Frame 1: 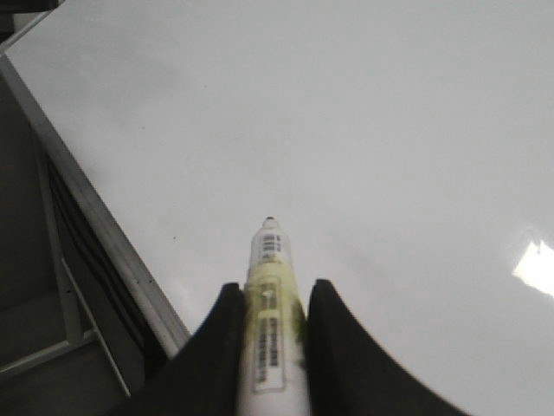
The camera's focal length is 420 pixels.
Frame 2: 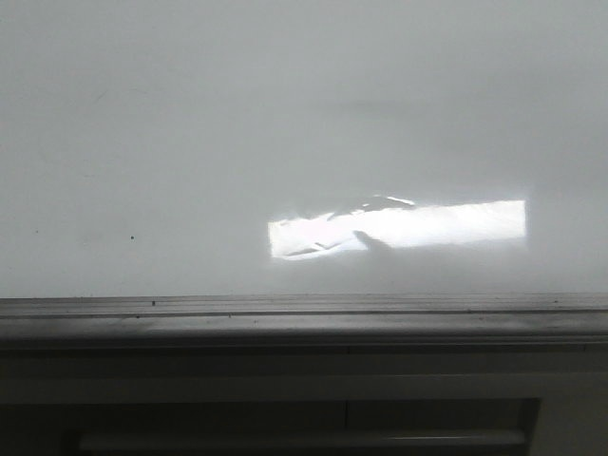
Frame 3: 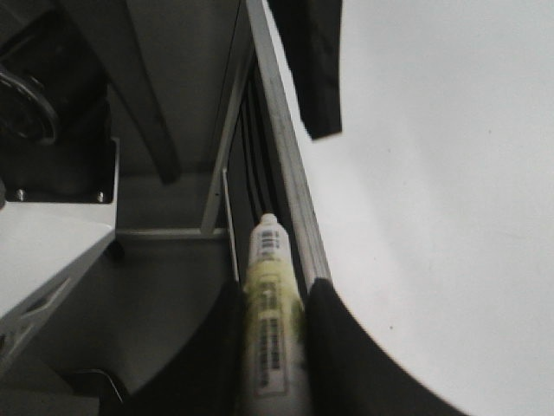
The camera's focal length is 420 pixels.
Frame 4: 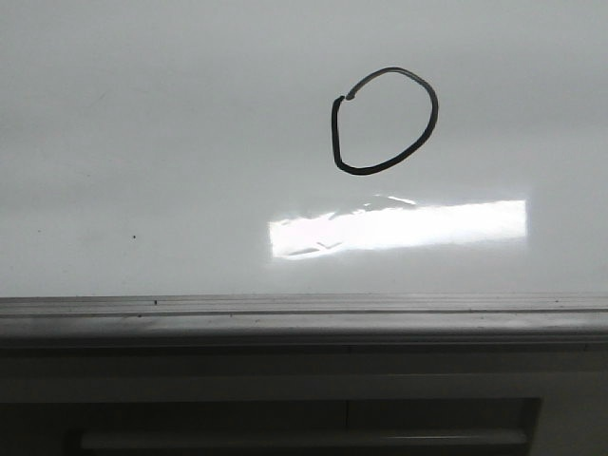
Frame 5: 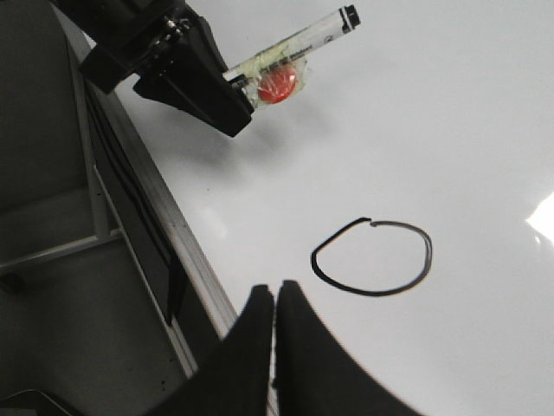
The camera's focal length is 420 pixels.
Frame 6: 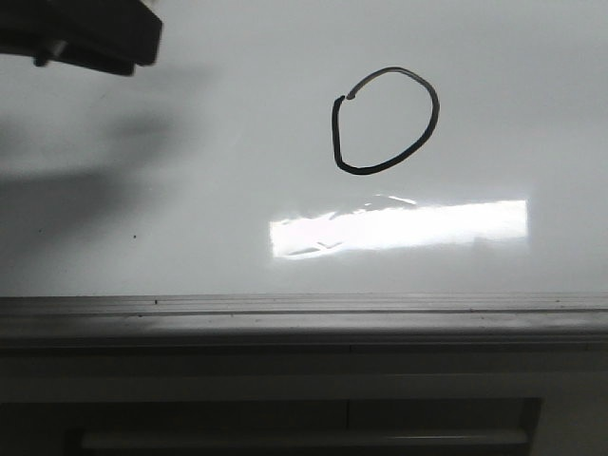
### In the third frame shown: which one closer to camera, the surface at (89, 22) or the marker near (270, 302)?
The marker near (270, 302).

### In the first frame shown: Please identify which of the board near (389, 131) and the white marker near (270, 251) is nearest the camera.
The white marker.

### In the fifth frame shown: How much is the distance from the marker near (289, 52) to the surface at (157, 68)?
8.5 centimeters.

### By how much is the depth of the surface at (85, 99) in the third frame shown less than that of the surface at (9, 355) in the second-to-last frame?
74.4 centimeters.

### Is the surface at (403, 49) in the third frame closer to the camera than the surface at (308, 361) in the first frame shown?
No.

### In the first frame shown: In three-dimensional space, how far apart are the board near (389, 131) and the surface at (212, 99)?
17.7 centimeters.

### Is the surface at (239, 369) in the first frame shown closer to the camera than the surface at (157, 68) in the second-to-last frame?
Yes.

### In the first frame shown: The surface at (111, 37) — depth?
51.6 centimeters.

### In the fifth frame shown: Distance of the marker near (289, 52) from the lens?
27.4 centimeters.

